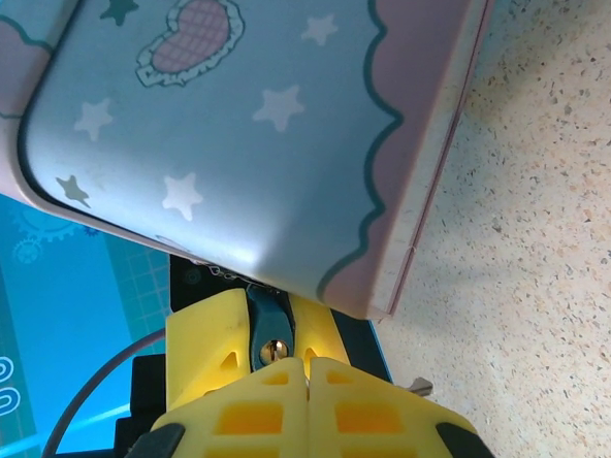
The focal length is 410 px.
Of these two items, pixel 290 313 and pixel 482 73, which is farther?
pixel 482 73

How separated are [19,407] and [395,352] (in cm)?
64.1

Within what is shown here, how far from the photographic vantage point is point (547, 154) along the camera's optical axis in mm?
170

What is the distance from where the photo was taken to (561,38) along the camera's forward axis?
145 millimetres

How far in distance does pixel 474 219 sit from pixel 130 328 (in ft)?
2.15

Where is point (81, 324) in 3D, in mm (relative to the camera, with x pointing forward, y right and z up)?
(713, -401, -170)

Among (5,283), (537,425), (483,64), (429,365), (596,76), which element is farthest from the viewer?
(5,283)

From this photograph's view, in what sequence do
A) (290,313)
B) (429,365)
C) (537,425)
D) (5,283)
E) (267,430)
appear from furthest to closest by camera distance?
(5,283) → (429,365) → (537,425) → (290,313) → (267,430)

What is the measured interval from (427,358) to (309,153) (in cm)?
42.3

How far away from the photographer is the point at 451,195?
263mm

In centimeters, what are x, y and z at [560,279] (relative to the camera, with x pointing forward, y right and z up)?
(18.6, 11.8, -2.3)

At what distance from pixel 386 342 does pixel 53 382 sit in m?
0.57

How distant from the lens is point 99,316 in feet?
2.36

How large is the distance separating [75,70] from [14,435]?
849mm

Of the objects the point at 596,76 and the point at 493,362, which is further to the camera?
the point at 493,362

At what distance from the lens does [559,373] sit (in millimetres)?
209

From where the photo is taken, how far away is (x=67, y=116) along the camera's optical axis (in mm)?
60

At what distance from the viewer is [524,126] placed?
0.584 feet

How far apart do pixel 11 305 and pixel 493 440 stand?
0.78 m

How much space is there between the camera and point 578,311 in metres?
0.18

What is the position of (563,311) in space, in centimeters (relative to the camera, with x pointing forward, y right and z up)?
(19.2, 12.3, -3.9)

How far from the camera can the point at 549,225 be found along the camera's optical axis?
183 mm
